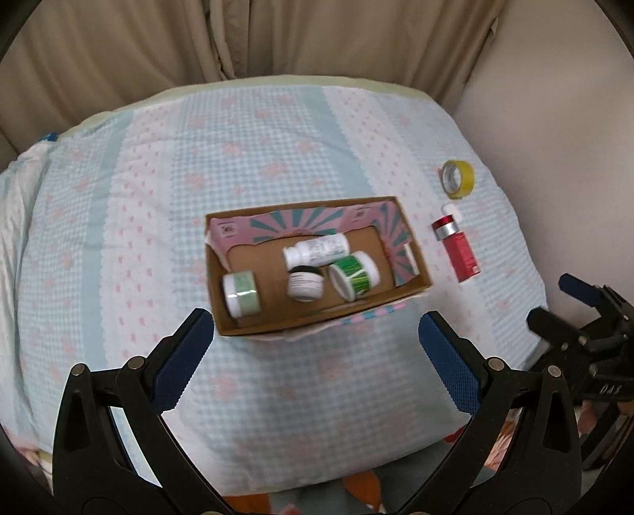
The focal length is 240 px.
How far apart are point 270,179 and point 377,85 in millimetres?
630

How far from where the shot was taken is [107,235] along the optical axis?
0.348 metres

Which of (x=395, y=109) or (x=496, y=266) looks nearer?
(x=496, y=266)

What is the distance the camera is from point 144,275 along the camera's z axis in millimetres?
340

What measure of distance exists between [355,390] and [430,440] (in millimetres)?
192

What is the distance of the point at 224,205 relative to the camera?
42.8 cm

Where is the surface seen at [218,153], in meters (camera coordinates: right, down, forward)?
(-0.217, -0.202, 0.481)

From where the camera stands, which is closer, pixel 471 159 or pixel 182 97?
pixel 182 97

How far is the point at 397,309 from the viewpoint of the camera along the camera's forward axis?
404mm

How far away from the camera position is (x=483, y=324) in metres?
0.417

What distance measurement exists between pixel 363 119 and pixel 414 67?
41.7cm

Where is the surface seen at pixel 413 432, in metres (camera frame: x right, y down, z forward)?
(0.164, 0.320, 0.301)

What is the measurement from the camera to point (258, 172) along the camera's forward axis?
476 mm

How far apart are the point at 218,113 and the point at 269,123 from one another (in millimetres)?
150

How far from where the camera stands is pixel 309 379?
1.072 feet

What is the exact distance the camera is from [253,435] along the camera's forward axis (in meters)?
0.270

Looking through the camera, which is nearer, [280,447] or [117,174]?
[280,447]

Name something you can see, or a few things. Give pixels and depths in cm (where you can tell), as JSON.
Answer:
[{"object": "yellow tape roll", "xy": [458, 179], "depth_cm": 56.3}, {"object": "white bottle", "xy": [317, 250], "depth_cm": 40.0}, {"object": "red bottle", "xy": [457, 252], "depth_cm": 46.0}, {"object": "small black-and-white jar", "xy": [304, 283], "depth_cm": 36.0}, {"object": "plain wall", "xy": [554, 119]}, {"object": "open cardboard box", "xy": [265, 262], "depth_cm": 40.6}]
